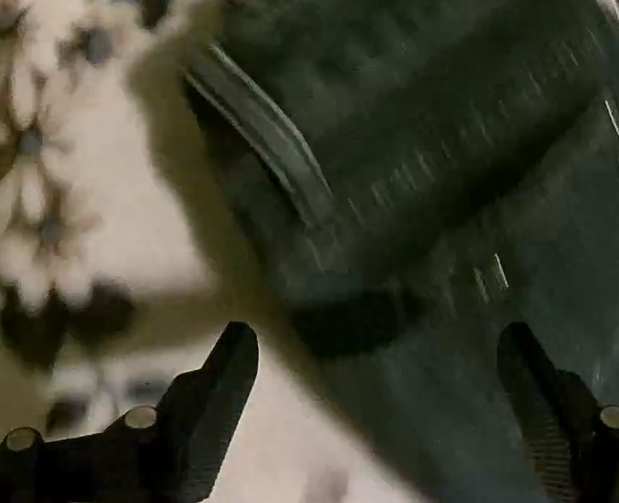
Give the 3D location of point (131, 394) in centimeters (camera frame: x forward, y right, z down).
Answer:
(15.2, -6.8, 5.5)

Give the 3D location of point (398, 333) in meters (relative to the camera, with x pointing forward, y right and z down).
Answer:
(0.163, 0.033, 0.031)

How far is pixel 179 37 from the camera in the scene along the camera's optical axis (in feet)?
0.468

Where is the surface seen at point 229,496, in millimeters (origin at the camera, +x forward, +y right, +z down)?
(170, -37, 106)

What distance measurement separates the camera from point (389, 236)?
0.155 metres

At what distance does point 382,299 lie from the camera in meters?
0.160

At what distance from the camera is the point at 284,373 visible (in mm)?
174

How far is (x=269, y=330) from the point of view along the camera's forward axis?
170 millimetres

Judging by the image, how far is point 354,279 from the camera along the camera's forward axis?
157mm

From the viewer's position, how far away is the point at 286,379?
175 millimetres

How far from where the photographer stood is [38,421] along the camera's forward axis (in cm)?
13.9

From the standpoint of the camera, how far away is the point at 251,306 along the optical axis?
0.547ft
